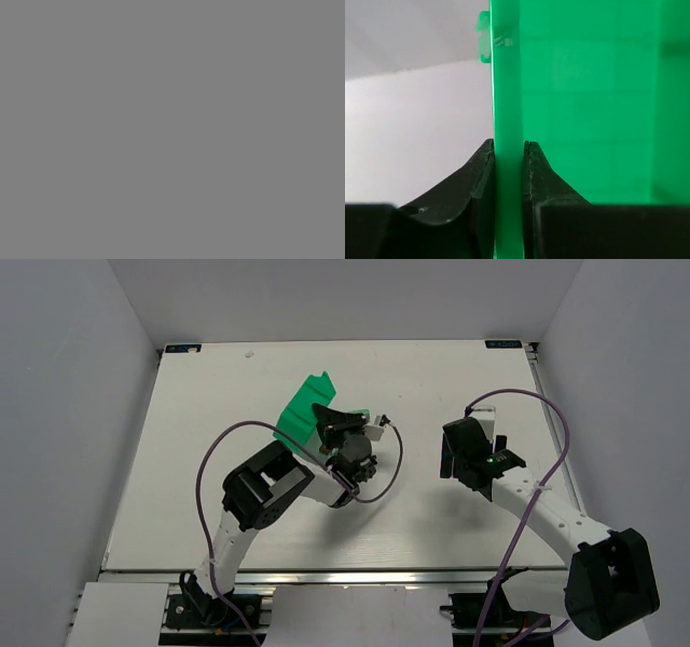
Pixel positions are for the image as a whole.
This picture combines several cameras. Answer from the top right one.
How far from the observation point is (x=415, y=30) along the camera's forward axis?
0.683 meters

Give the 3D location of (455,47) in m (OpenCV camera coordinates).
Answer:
(-0.140, -0.185, 0.754)

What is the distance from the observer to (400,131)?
2.561ft

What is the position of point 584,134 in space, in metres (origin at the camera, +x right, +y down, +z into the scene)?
(0.041, 0.003, 0.208)

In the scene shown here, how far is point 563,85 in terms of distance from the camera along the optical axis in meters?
0.204

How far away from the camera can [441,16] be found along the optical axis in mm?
646

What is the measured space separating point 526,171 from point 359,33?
68.3 cm

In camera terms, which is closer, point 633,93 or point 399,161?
point 633,93

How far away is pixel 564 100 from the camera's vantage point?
0.672ft

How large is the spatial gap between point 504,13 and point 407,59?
72.8cm

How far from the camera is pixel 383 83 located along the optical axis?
826mm

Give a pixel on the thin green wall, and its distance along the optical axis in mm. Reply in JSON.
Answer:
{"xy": [506, 54], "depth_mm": 118}

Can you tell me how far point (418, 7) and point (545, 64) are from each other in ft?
1.629

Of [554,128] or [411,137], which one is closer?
[554,128]

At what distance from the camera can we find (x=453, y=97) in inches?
30.48

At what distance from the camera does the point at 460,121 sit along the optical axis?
753mm

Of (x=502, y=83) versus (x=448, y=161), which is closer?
(x=502, y=83)

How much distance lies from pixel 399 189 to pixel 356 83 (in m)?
0.300
